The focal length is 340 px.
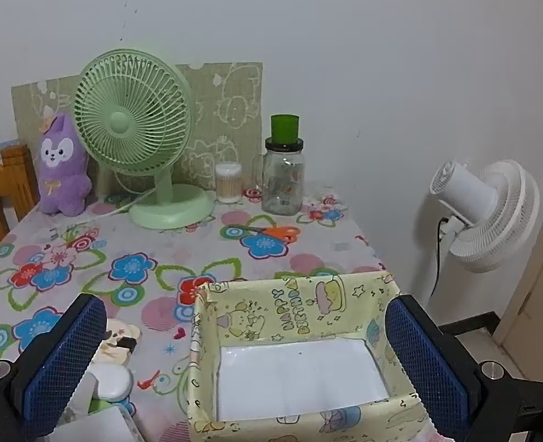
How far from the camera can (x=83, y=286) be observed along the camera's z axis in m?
0.439

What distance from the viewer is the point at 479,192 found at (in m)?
0.668

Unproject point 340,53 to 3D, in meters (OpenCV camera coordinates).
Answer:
(0.157, -0.363, 0.665)

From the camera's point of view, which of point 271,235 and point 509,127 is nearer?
point 271,235

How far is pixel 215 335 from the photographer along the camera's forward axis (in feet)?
1.068

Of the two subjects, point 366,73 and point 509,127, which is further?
point 509,127

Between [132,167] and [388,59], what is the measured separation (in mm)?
602

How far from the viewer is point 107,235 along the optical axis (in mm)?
568

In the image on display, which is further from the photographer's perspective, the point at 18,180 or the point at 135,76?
the point at 18,180

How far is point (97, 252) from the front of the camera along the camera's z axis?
519mm

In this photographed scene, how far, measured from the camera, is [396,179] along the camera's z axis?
2.724 ft

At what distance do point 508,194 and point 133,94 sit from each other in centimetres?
78.6

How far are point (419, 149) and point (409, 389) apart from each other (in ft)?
2.255

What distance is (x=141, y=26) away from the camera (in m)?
0.575

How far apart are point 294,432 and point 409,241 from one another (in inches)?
33.15

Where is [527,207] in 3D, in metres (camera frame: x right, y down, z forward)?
(0.565, -0.019, 0.580)

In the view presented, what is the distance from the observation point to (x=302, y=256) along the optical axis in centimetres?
53.8
